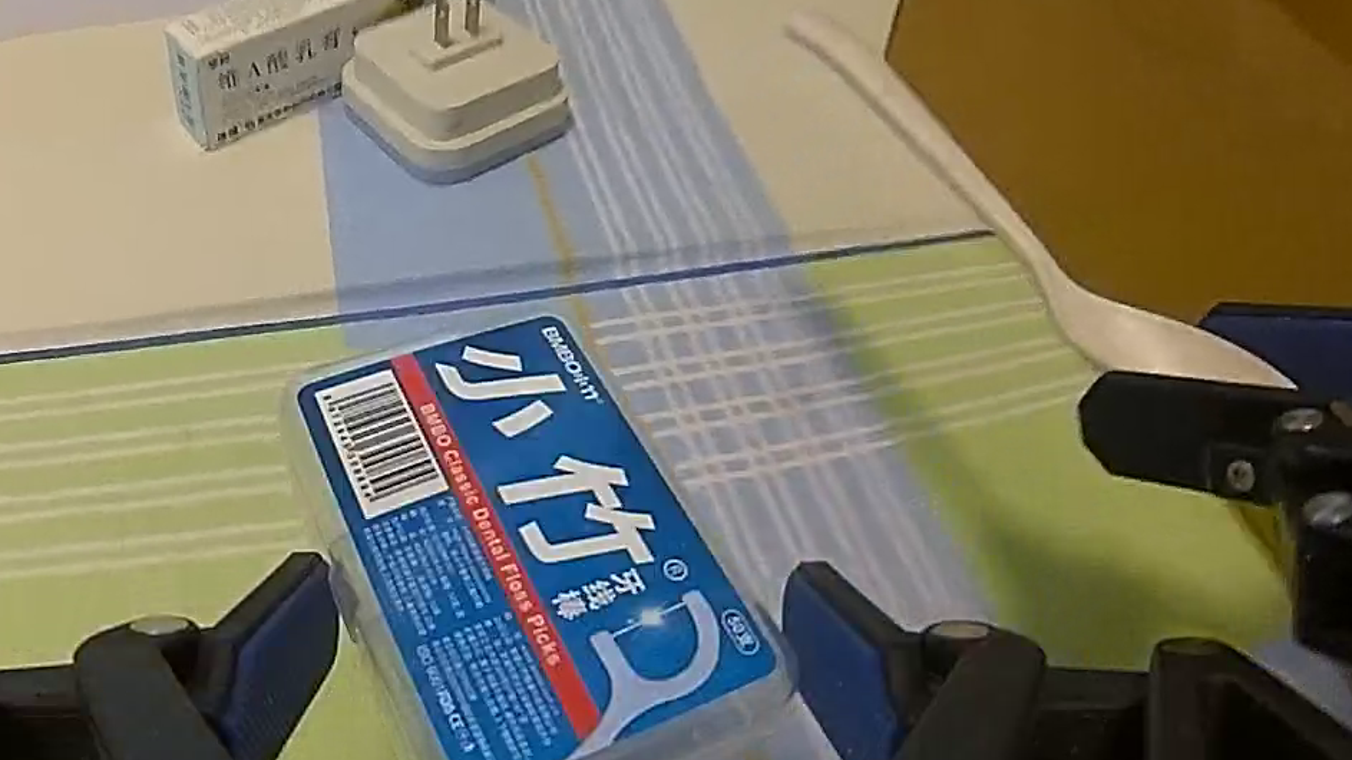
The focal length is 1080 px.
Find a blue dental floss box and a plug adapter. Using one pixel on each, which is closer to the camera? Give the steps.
Blue dental floss box: pixel (542, 571), depth ≈ 14.4 cm
Plug adapter: pixel (456, 96), depth ≈ 33.2 cm
Depths: 14.4 < 33.2
Answer: blue dental floss box
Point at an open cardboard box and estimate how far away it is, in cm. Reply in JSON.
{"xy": [1159, 53], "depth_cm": 27.4}
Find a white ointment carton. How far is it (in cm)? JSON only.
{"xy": [329, 39], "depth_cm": 35.0}
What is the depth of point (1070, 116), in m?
0.32
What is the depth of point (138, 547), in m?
0.24
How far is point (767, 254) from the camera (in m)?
0.34
